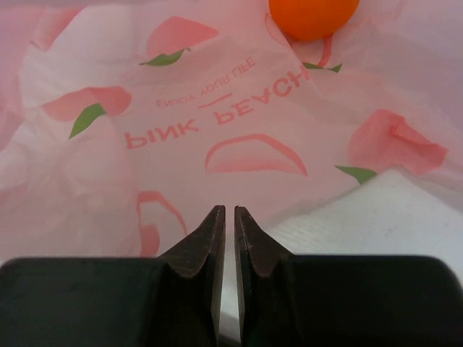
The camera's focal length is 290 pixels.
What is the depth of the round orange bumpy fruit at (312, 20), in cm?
23.4
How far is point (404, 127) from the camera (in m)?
0.221
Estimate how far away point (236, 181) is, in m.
0.234
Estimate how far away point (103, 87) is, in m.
0.281
